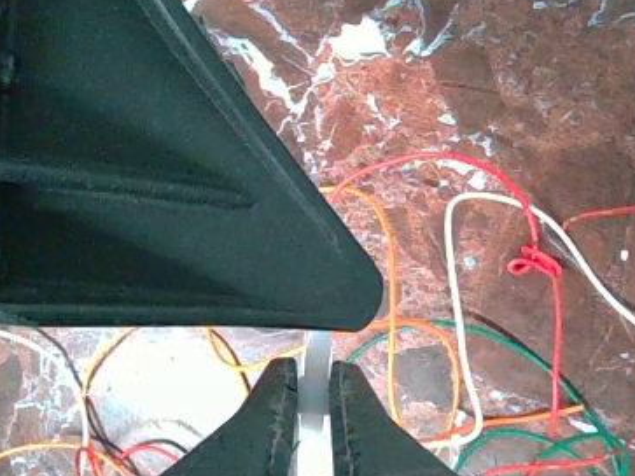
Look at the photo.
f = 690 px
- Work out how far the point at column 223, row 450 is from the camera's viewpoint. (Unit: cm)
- ~9.1 cm
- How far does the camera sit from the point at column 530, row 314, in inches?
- ~9.7 in
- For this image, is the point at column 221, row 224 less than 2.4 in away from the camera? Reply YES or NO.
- NO
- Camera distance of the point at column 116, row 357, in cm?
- ~30.4 cm
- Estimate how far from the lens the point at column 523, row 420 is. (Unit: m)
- ~0.248 m
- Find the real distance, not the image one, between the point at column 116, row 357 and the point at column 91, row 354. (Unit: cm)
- ~1.3 cm
